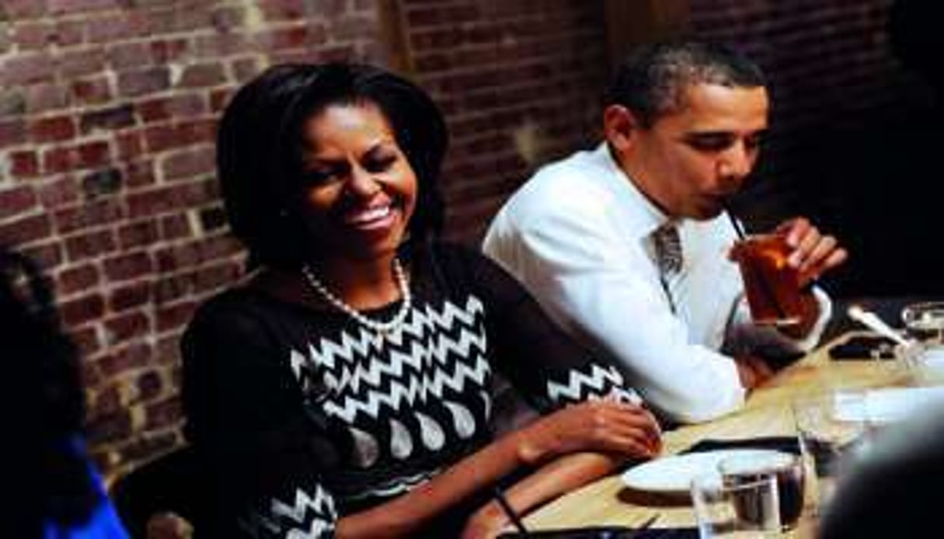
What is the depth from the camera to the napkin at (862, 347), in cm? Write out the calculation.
Opposite edges: (829, 352), (892, 352)
Physical size across the line of sight ≈ 11.7 cm
Size in the image = 892 - 829 = 63 px
Focal length ≈ 1440 px
Distance from the camera = focal length · physical size / size in the image = 1440 · 11.7 / 63 = 267.4 cm
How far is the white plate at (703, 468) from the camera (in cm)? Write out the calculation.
Opposite edges: (624, 472), (779, 451)
Physical size across the line of sight ≈ 21.3 cm
Size in the image = √((779 - 624)² + (472 - 451)²) = 156 px
Distance from the camera = focal length · physical size / size in the image = 1440 · 21.3 / 156 = 196.6 cm
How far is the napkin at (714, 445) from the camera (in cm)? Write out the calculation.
Opposite edges: (680, 451), (800, 452)
Physical size across the line of sight ≈ 17.3 cm
Size in the image = √((800 - 680)² + (452 - 451)²) = 120 px
Distance from the camera = focal length · physical size / size in the image = 1440 · 17.3 / 120 = 207.6 cm
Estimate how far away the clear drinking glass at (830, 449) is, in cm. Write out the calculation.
Opposite edges: (812, 391), (828, 501)
Physical size across the line of sight ≈ 13.9 cm
Size in the image = √((828 - 812)² + (501 - 391)²) = 111 px
Distance from the camera = focal length · physical size / size in the image = 1440 · 13.9 / 111 = 180.3 cm
